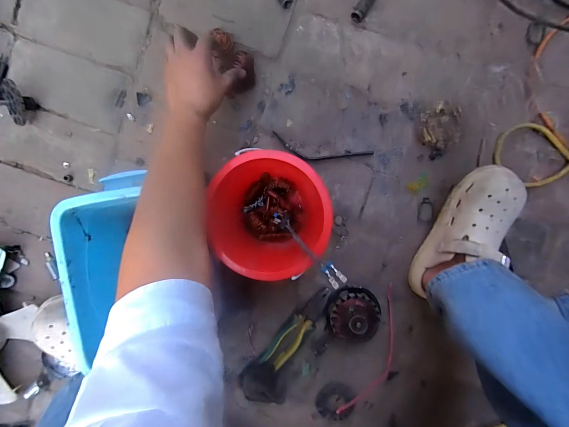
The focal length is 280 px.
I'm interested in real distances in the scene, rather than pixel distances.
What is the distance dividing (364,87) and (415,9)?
0.523 feet

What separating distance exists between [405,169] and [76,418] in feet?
1.775

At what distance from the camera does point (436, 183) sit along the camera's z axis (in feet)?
1.725

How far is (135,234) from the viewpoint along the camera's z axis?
0.241m

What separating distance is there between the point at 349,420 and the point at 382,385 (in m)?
0.100

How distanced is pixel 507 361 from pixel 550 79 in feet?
1.702

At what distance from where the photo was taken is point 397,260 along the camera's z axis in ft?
1.753

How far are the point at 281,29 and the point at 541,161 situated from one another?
1.775ft

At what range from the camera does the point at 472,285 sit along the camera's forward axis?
360 millimetres

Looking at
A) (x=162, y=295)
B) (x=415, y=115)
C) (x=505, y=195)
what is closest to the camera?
(x=162, y=295)

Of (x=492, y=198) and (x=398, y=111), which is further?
(x=398, y=111)

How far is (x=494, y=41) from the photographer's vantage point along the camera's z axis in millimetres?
497

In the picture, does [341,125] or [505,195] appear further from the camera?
[341,125]

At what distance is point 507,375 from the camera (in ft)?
0.940

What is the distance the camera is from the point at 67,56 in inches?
20.29

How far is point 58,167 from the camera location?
530mm

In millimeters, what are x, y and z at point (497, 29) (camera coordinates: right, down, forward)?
(387, -335, 503)

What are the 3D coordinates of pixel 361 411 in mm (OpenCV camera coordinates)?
(153, 395, 553)

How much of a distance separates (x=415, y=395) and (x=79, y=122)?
0.843 m

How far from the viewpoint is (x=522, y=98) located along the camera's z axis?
49.8 centimetres

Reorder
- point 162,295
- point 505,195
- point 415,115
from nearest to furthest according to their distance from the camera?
point 162,295 → point 505,195 → point 415,115

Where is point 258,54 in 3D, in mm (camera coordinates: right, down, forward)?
(-47, -290, 505)
